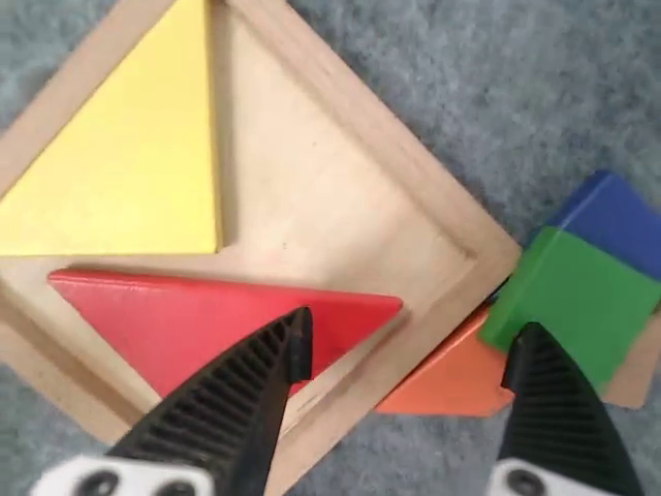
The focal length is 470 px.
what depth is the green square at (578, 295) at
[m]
About 0.124 m from the camera.
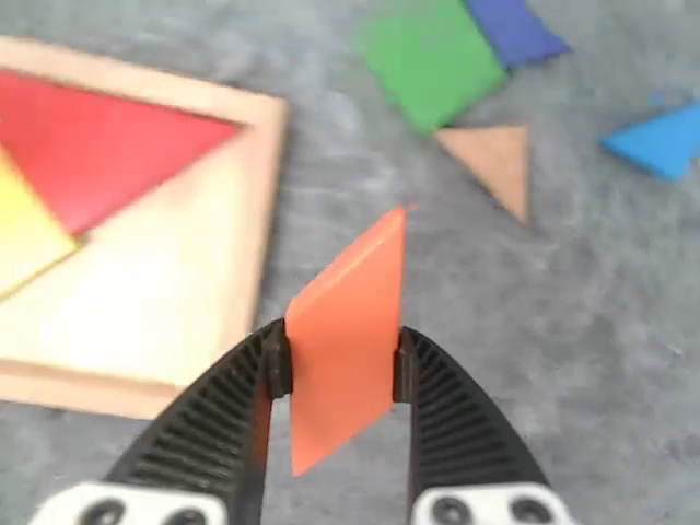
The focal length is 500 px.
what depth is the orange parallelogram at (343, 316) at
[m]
About 0.121 m from the camera.
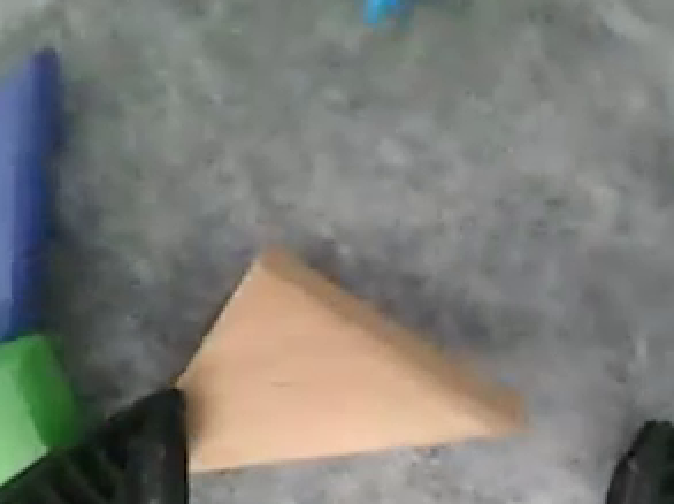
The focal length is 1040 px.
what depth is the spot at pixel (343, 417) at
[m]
About 0.117 m from the camera.
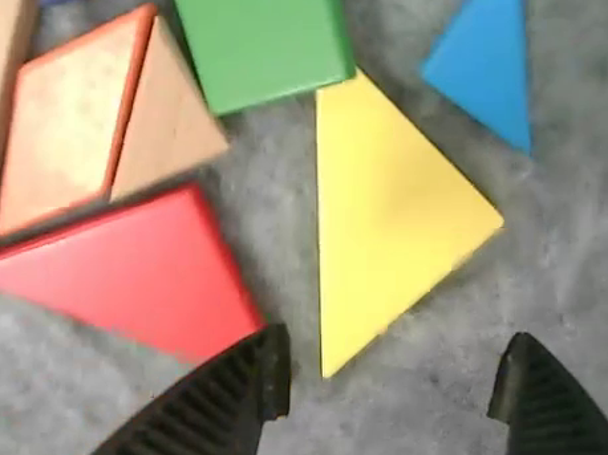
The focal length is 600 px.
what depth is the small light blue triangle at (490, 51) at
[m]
About 0.141 m from the camera.
